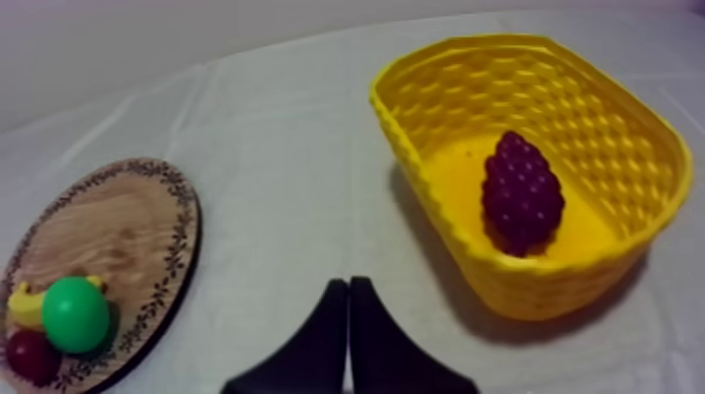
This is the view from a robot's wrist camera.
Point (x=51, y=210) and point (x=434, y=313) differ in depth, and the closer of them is point (x=434, y=313).
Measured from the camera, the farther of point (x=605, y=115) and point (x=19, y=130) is point (x=19, y=130).
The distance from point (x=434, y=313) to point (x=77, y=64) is 72.6 cm.
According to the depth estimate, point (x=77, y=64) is 57.9 cm from the camera.
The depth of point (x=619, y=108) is 26.2 cm.
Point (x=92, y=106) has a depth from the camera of 60.2 cm.
